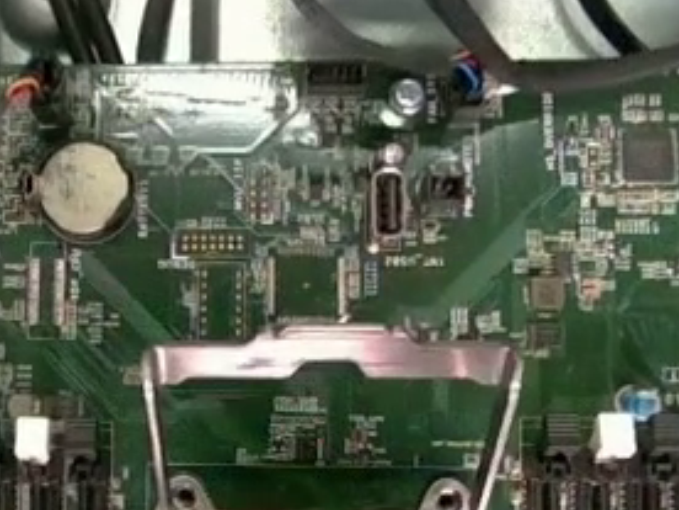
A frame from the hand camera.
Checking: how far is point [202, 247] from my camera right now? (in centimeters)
21.3 cm
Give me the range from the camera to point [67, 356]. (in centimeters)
20.7 cm
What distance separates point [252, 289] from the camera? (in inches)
8.4 in
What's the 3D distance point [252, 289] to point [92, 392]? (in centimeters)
4.2 cm
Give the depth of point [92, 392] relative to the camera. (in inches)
8.1 in
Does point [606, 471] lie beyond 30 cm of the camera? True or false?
False
